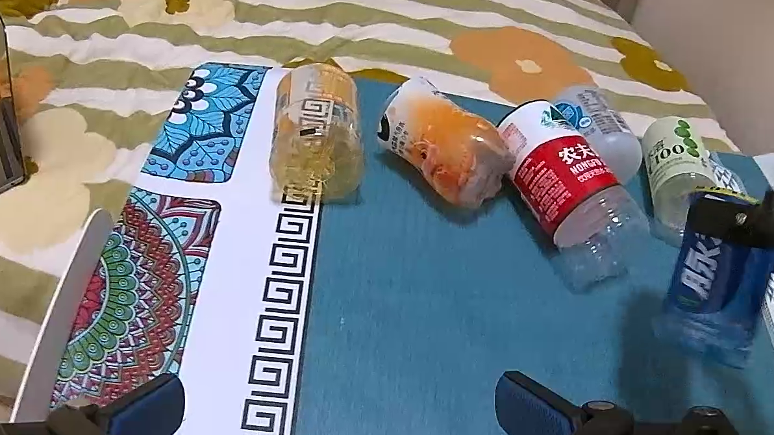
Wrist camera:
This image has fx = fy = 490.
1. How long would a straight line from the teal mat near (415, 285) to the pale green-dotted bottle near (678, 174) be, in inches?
Straight line: 9.2 inches.
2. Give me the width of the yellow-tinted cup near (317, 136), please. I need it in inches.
It's about 2.1 inches across.
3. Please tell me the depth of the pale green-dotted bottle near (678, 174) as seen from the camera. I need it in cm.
Roughly 30.8 centimetres from the viewpoint.
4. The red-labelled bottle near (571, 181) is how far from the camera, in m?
Looks like 0.279 metres.
